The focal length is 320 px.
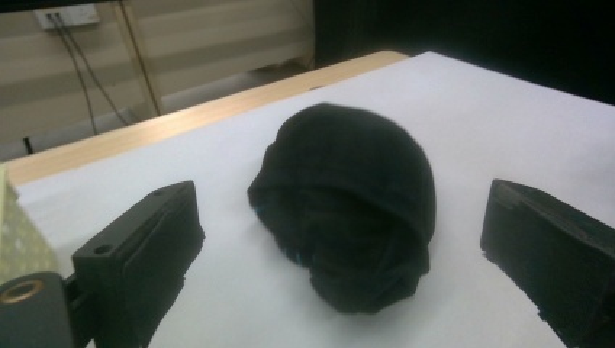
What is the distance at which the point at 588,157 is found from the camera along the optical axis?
340 millimetres

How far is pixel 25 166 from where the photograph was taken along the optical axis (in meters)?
0.36

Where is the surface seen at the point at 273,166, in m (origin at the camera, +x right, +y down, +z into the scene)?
(-0.026, -0.006, 0.242)

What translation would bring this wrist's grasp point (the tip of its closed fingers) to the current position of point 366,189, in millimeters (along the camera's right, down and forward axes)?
(24, 1, 67)

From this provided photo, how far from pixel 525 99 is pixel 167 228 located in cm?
52.2

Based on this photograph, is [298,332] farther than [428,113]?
No

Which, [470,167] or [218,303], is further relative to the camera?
[470,167]

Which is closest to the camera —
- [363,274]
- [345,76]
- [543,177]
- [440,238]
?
[363,274]

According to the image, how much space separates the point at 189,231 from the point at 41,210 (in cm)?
28.2

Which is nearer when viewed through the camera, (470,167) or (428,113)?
(470,167)

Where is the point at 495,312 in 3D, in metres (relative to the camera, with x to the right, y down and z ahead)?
(0.124, 0.091, 0.206)

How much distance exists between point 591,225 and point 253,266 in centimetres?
20.5

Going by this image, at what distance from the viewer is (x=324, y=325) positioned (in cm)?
20.1

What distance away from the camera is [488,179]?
313 millimetres

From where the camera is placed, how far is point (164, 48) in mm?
1296

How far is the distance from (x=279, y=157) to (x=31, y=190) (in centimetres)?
25.4

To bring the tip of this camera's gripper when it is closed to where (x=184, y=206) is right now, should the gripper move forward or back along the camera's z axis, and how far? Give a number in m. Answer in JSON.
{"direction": "back", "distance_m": 0.028}

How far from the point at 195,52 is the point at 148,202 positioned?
147.8cm

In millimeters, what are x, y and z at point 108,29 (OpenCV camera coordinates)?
(-726, -526, 1134)

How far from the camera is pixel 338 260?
0.19 meters

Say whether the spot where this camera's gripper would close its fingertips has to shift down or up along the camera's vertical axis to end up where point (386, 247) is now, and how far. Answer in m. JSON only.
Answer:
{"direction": "down", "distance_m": 0.035}

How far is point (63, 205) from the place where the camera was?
0.936ft

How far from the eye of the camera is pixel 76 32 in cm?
107.5

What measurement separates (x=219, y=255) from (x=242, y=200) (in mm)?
61

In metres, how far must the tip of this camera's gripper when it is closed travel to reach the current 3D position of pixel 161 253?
0.06

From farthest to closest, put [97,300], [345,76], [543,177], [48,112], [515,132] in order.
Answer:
[48,112] → [345,76] → [515,132] → [543,177] → [97,300]

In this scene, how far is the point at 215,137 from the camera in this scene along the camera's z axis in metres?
0.37
